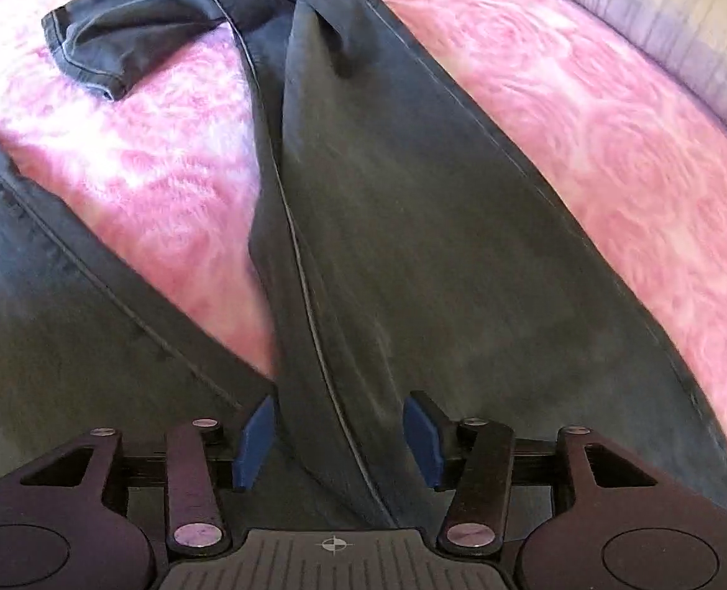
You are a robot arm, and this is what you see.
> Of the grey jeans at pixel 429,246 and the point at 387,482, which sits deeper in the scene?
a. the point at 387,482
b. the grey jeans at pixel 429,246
b
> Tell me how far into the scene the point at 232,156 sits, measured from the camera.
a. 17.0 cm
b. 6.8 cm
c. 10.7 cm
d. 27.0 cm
d
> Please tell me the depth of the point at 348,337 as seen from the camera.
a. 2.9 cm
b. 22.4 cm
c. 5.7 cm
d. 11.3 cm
b
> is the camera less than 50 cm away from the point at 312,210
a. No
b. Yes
b
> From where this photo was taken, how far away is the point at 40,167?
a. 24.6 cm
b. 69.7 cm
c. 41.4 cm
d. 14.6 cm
a
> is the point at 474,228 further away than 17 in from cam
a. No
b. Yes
a
